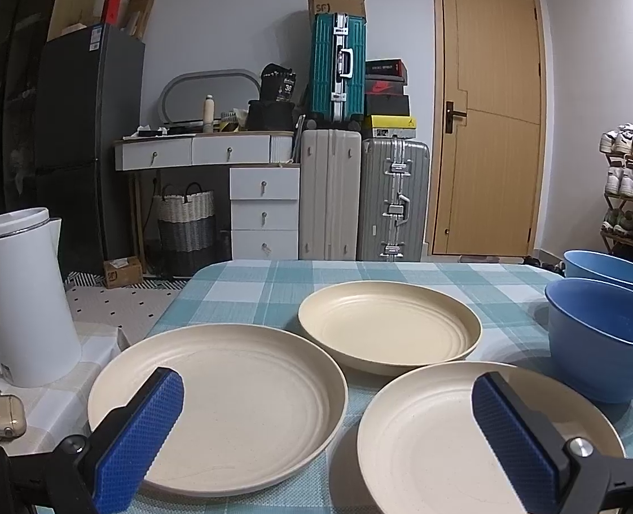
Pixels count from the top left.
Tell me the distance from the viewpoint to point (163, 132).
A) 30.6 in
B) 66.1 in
B) 66.1 in
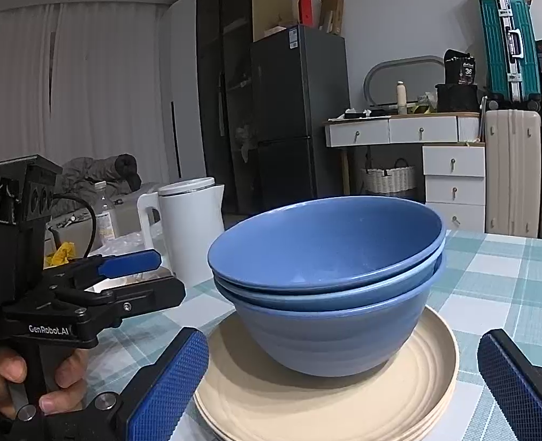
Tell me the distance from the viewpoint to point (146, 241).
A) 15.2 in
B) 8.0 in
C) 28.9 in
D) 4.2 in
C) 28.9 in
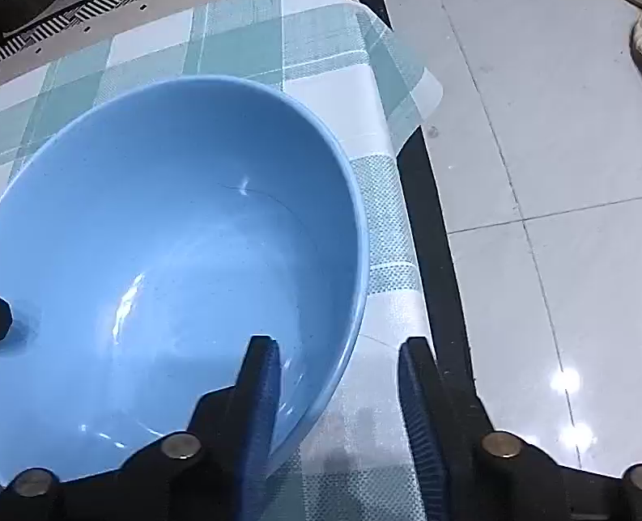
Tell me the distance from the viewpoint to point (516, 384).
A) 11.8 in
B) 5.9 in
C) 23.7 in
C) 23.7 in
